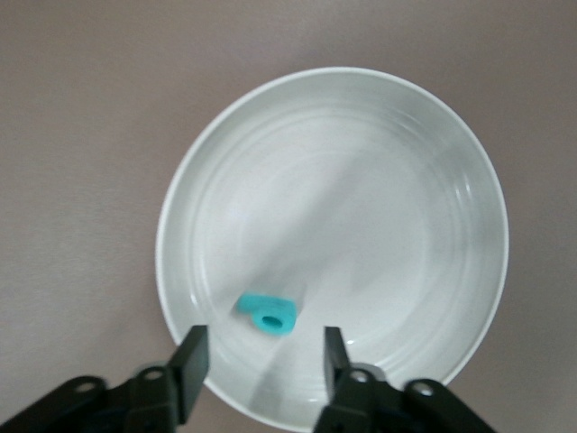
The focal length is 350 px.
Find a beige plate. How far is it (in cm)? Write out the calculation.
Position in the image: (468, 198)
Edges: (160, 301), (498, 183)
Size in the image = √((498 - 160)² + (301 - 183)²) = 358 px
Physical size ≈ 19.6 cm
Depth = focal length × physical size / size in the image = 350 × 19.6 / 358 = 19.2 cm
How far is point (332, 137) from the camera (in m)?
0.198
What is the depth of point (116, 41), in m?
0.183
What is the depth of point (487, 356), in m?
0.239
